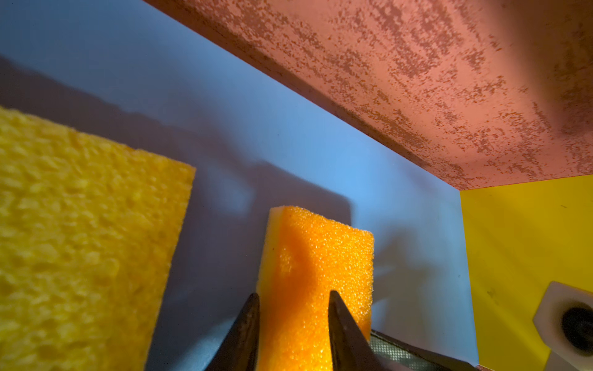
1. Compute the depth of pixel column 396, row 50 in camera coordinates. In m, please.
0.17 m
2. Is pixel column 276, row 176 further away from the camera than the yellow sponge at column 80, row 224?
yes
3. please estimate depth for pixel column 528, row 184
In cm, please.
25 cm
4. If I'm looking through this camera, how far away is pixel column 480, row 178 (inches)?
14 in
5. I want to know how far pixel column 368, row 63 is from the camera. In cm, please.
19 cm
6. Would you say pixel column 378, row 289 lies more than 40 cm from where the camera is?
no
